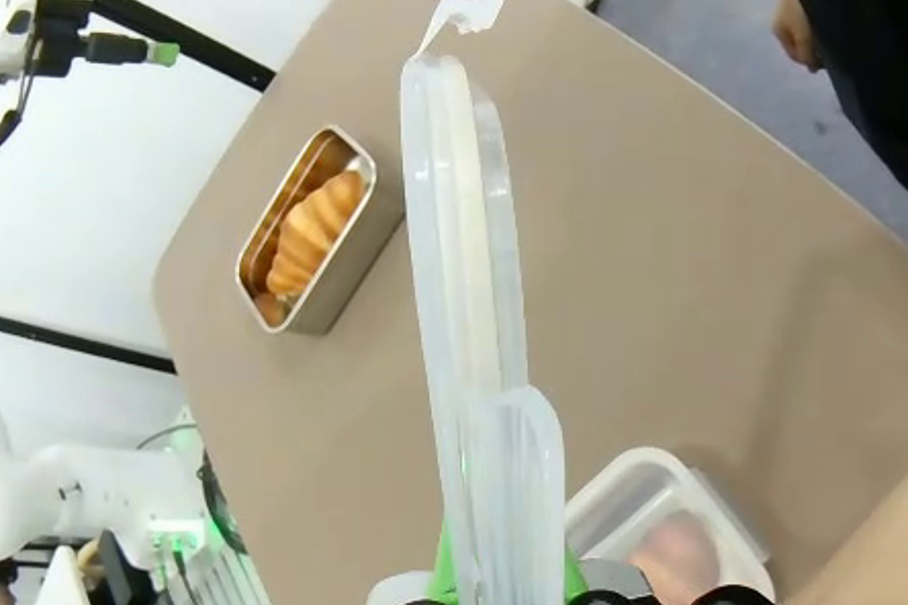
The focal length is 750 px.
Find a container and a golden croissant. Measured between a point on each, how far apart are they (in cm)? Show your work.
Container: at (330, 152), depth ≈ 68.7 cm
Golden croissant: at (315, 219), depth ≈ 66.9 cm
Offset in the image plane ≈ 7.1 cm
Depth offset = 68.7 - 66.9 = 1.8 cm
Distance = sqrt(offset in the image plane^2 + depth offset^2) = sqrt(7.1^2 + 1.8^2) = 7.3 cm
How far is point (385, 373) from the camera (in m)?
0.633
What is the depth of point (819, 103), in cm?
133.4
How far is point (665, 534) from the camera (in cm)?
44.1
